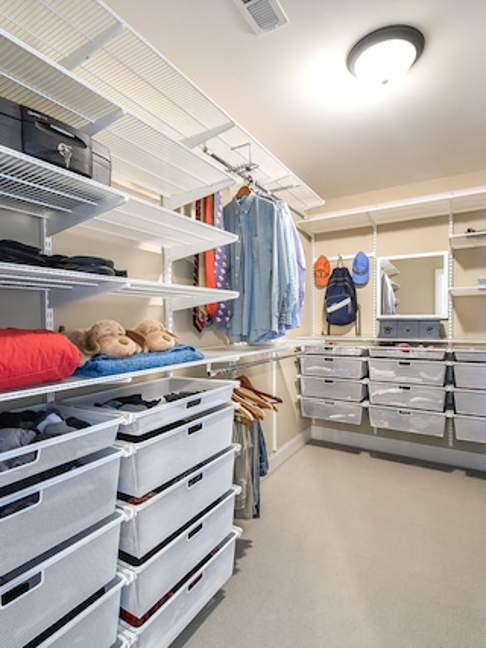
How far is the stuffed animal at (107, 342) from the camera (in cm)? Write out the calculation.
Edges: (57, 330), (145, 349)
Real span ≈ 34.4 cm
Span in pixels = √((145 − 57)² + (349 − 330)²) = 90 px
Focal length ≈ 350 px
Depth = focal length × real span ÷ span in pixels = 350 × 34.4 ÷ 90 = 133.8 cm
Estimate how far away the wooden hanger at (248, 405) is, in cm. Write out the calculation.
Edges: (231, 398), (263, 419)
Real span ≈ 21.0 cm
Span in pixels = √((263 − 231)² + (419 − 398)²) = 38 px
Depth = focal length × real span ÷ span in pixels = 350 × 21.0 ÷ 38 = 193.4 cm
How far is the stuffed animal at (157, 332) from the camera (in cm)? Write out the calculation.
Edges: (144, 319), (165, 351)
Real span ≈ 16.2 cm
Span in pixels = √((165 − 144)² + (351 − 319)²) = 38 px
Depth = focal length × real span ÷ span in pixels = 350 × 16.2 ÷ 38 = 149.2 cm
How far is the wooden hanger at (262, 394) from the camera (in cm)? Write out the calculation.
Edges: (238, 376), (279, 403)
Real span ≈ 32.2 cm
Span in pixels = √((279 − 238)² + (403 − 376)²) = 49 px
Depth = focal length × real span ÷ span in pixels = 350 × 32.2 ÷ 49 = 230.0 cm
